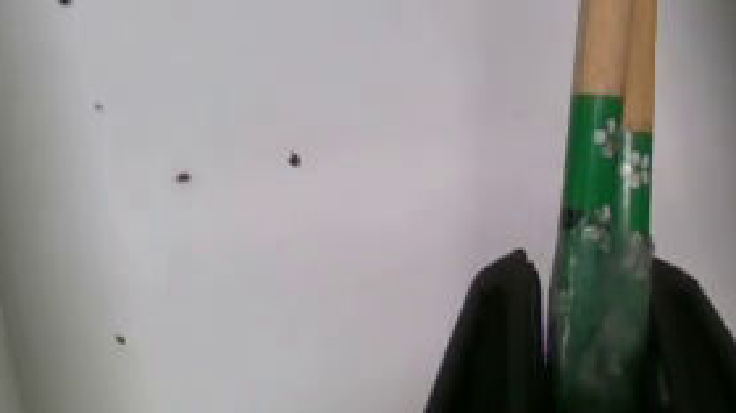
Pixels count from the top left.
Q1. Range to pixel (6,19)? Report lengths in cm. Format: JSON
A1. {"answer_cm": 27.4}

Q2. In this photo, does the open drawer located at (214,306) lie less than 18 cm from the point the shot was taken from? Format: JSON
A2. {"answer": false}

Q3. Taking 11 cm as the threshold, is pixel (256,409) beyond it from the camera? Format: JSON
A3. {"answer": true}

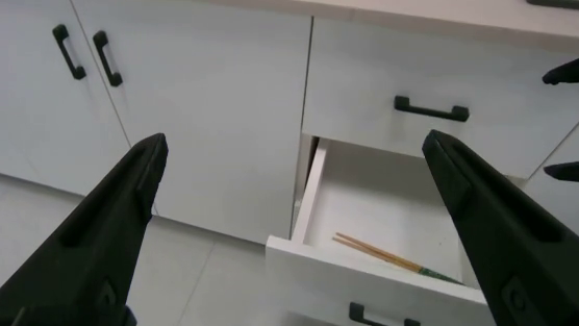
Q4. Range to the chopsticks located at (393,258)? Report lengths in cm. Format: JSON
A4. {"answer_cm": 64.2}

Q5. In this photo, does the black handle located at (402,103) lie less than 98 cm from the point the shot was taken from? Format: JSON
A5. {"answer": true}

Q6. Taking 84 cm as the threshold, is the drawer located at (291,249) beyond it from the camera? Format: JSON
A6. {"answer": false}

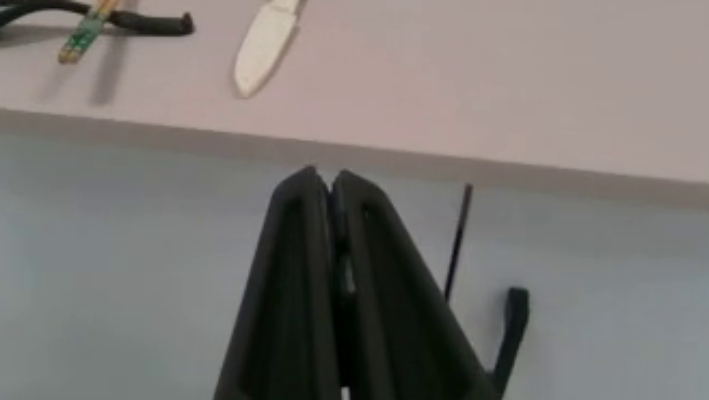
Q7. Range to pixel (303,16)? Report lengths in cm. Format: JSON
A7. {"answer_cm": 51.0}

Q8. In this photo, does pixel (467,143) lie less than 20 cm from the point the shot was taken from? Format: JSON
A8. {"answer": false}

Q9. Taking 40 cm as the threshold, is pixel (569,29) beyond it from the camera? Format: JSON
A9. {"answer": true}

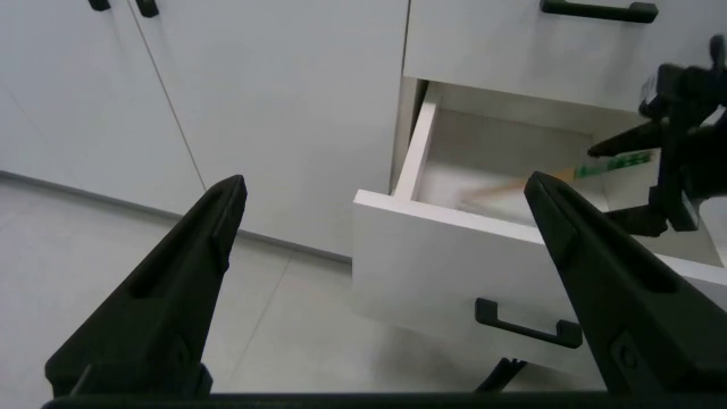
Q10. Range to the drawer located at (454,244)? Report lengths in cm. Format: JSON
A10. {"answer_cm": 33.9}

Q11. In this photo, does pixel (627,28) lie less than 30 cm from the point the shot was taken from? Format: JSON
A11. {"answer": false}

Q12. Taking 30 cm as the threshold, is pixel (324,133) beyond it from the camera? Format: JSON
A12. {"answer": true}

